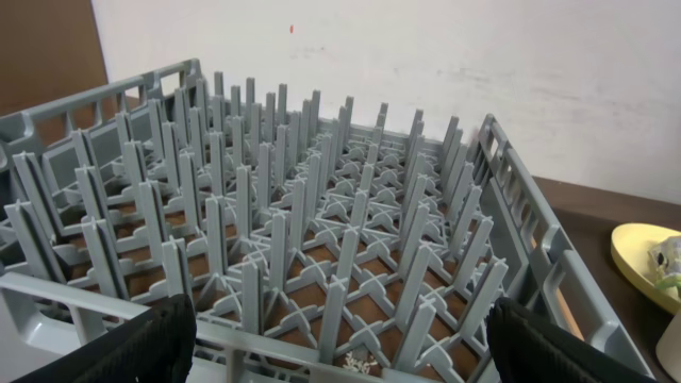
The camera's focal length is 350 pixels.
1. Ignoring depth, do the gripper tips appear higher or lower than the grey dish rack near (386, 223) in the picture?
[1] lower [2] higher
1
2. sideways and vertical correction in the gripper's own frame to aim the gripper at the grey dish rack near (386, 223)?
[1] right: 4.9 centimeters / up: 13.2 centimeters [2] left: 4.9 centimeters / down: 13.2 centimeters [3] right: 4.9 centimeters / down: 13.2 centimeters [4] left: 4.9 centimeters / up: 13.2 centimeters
3
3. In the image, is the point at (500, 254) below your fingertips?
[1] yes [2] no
2
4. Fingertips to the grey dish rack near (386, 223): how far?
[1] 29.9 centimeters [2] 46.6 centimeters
1
